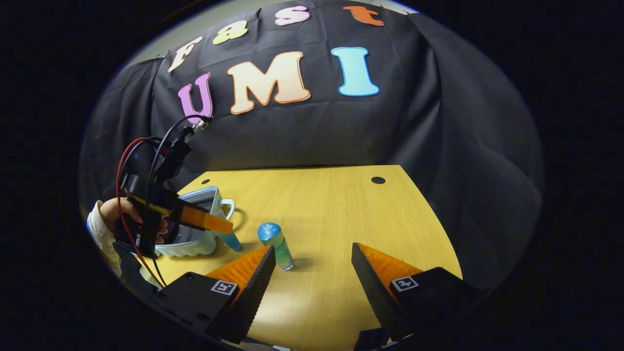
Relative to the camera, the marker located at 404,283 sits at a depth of 6.1 cm.
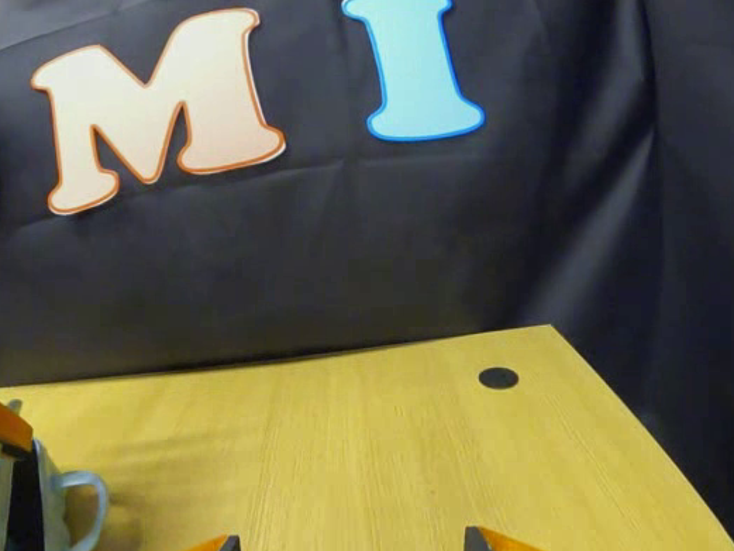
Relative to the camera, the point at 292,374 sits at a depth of 65.2 cm.
